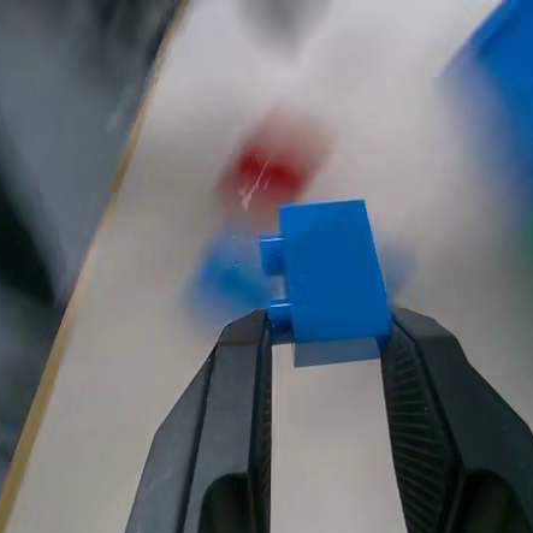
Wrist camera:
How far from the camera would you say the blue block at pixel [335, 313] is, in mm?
Approximately 93 mm.
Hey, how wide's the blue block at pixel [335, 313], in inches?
Approximately 0.8 in.
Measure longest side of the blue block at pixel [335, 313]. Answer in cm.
Approximately 3.3 cm.
